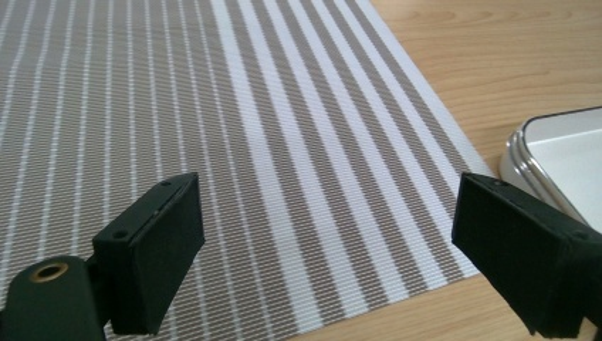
pixel [482, 314] distance from lens: 5.9 inches
line length pixel [149, 186] to pixel [482, 314]: 7.0 inches
viewer distance to pixel [149, 186]: 6.2 inches
lens-to-pixel [161, 88] distance: 7.8 inches
